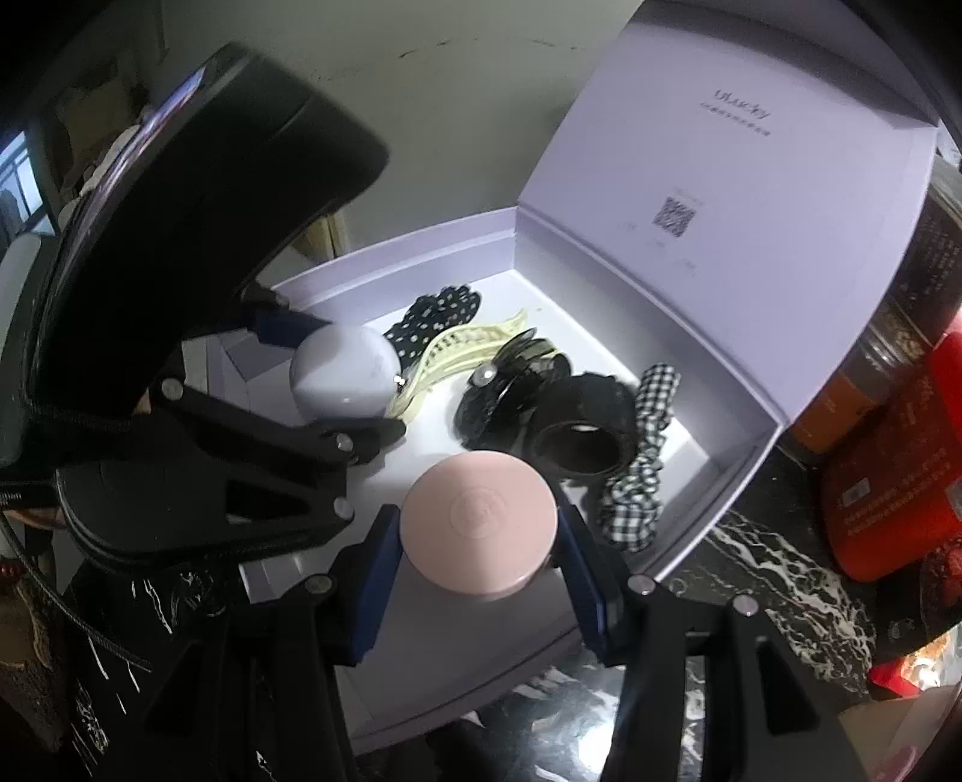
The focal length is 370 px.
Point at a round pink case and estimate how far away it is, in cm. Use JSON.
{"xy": [479, 520], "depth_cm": 11.0}
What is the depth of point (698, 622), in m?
0.065
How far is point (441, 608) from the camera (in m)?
0.146
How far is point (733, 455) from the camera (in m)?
0.165
